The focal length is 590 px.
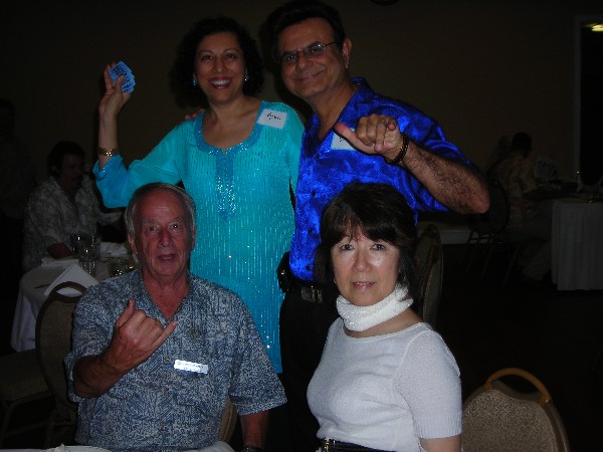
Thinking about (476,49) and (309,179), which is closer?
(309,179)

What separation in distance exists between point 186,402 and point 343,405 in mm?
526

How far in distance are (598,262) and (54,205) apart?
4878mm

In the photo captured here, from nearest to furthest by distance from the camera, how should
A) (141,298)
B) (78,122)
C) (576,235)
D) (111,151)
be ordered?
(141,298) → (111,151) → (576,235) → (78,122)

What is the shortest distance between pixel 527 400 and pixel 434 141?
0.67 meters

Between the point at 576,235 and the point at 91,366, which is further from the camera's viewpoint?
the point at 576,235

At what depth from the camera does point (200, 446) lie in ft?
5.52

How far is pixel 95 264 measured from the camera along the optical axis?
3400mm

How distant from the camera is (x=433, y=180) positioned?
144cm

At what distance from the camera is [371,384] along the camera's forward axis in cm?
131

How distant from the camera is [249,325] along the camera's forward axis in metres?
1.81

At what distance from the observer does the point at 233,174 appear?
2.08 metres

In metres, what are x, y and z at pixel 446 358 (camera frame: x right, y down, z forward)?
(0.31, 0.28, 1.26)

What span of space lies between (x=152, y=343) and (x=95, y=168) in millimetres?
1090

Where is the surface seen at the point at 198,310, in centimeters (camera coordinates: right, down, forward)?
(-31, 26, 177)

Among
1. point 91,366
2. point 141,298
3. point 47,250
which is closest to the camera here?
point 91,366

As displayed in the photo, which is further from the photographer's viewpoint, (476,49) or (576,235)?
(476,49)

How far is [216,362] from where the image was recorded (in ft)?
5.64

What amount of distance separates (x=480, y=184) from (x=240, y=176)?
91 cm

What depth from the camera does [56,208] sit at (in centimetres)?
415

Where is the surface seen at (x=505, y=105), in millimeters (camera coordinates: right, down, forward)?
(3013, -1778, 8695)

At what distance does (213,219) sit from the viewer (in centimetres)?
209

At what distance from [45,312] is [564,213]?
190 inches
